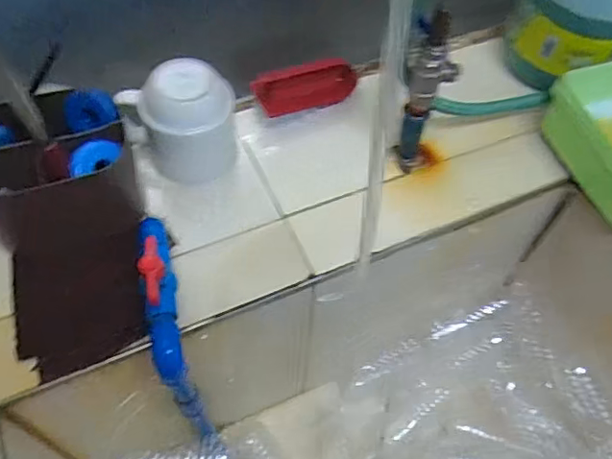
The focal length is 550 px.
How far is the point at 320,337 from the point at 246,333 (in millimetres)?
118

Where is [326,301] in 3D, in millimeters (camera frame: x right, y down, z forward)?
(32, 113, 861)

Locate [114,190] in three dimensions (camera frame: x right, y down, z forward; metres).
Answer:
(-0.198, -0.040, 0.569)

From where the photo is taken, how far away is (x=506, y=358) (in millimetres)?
825

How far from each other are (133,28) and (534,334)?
67.8 centimetres

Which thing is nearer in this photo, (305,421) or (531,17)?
(531,17)

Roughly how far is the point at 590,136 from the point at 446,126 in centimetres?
17.7

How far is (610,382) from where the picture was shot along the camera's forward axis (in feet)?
2.42

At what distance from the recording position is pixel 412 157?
25.96 inches

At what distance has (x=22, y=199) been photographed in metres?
0.54

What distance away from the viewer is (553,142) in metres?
0.65

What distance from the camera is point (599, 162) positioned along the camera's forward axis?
0.59 m

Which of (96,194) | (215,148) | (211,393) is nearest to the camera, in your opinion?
(96,194)

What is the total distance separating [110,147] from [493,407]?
63.6cm

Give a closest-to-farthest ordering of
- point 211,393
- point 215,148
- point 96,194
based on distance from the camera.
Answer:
1. point 96,194
2. point 215,148
3. point 211,393

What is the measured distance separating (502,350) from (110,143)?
63.0cm

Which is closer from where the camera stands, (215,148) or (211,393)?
(215,148)

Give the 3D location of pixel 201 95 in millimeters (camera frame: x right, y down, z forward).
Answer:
(-104, -133, 547)

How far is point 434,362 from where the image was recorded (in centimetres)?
84.8

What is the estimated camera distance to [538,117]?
0.67m

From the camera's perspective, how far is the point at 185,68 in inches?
21.53

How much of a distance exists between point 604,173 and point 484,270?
0.978 ft
